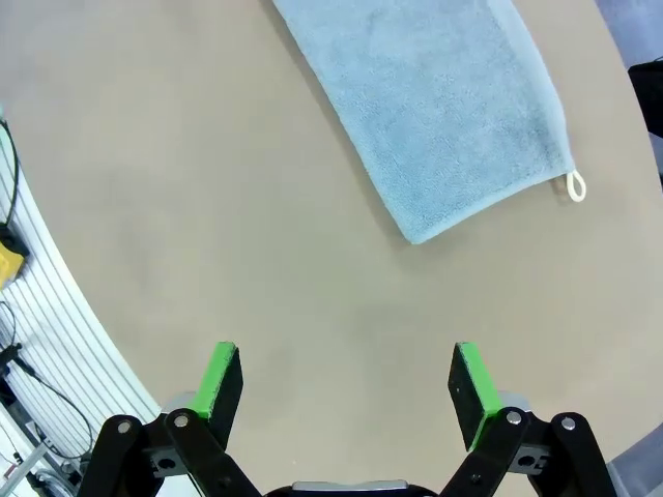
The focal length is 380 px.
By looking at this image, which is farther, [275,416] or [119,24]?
[275,416]

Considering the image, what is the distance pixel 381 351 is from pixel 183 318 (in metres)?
0.19

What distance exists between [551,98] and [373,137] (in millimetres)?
161

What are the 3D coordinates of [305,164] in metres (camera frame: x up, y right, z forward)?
(0.074, -0.022, 0.292)

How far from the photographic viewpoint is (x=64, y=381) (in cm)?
54.0

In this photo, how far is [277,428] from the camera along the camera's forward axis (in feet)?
1.19

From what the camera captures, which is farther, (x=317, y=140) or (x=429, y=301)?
(x=429, y=301)

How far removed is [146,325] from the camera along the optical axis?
33.8cm

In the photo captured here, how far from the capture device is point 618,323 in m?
0.32

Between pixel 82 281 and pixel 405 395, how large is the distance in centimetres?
35.0

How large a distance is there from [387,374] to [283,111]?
25.1 cm

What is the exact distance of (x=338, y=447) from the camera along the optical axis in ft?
1.21

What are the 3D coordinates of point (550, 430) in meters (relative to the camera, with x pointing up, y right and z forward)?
(-0.052, 0.065, 0.090)

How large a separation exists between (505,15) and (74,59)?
0.40 m

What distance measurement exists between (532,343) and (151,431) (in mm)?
346

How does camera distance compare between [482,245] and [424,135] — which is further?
[482,245]

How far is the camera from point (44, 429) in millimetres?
587

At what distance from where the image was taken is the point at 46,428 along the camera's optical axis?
0.58m

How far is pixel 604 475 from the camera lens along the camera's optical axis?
2.65 inches

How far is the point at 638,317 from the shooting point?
1.047 feet

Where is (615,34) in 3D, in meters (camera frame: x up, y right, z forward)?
(0.826, 1.051, 0.918)
